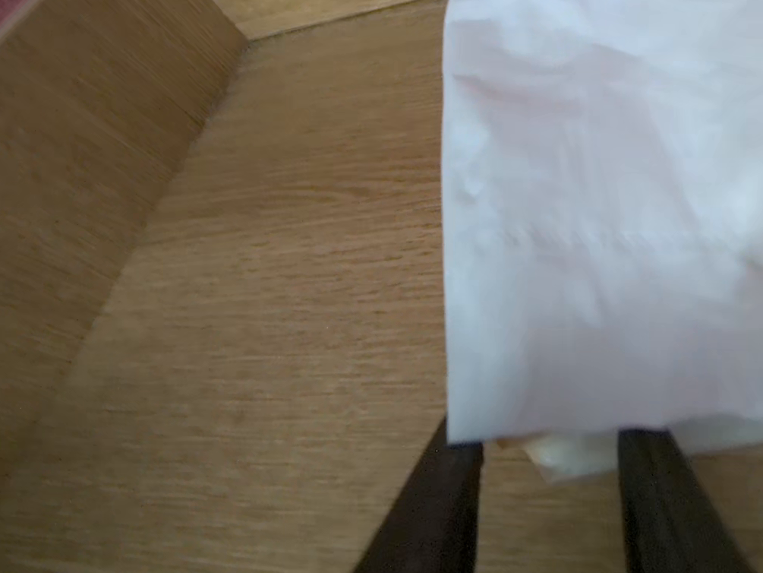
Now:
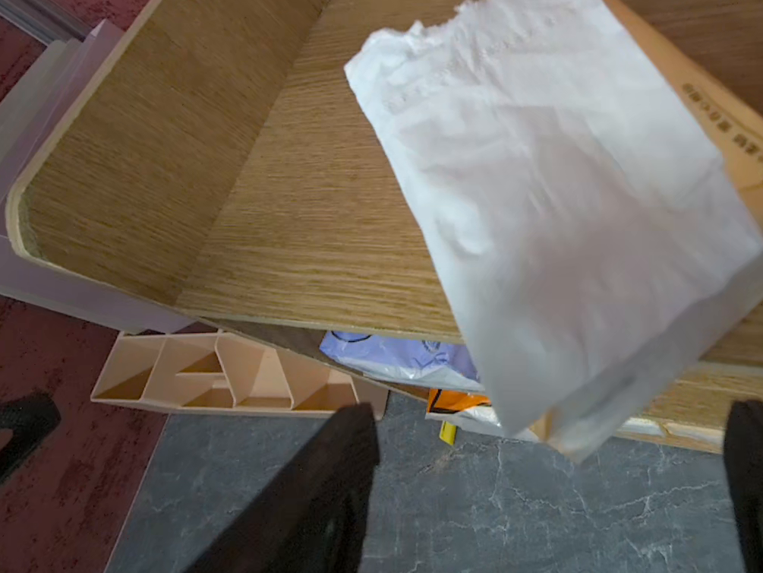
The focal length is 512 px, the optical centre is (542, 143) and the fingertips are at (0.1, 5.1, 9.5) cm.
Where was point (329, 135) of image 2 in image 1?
[202, 333]
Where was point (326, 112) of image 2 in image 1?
[200, 291]
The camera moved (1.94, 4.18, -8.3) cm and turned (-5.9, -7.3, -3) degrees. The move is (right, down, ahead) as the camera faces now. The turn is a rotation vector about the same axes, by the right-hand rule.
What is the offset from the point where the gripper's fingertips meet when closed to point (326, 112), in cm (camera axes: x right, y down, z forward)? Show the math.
In image 1: (200, 291)
Lens distortion: small, but non-square pixels can throw off triangulation
Estimated depth ~ 29.6 cm
Right of the camera = (x - centre x) * depth / focal length = (326 - 542) * 29.6 / 512 = -12.5 cm
Down from the camera = (y - centre y) * depth / focal length = (112 - 143) * 29.6 / 512 = -1.8 cm
From the fingertips = (right, down, depth) - fingertips = (-12.5, -1.8, 29.6) - (0.1, 5.1, 9.5) = (-12.6, -6.9, 20.1) cm
If I closed now, would that point be between the fingertips? no
